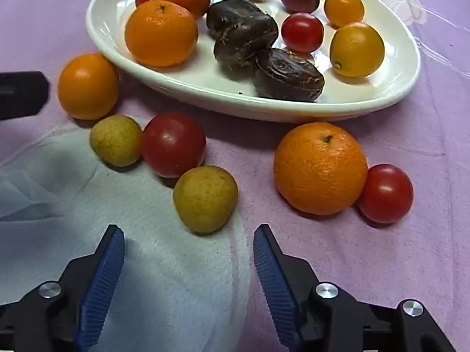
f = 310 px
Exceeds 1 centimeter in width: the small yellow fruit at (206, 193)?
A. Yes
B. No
A
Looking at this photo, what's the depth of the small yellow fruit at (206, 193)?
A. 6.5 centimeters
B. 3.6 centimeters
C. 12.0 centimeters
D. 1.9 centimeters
C
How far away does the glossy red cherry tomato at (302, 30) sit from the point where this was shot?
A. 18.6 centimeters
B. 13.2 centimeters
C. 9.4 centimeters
A
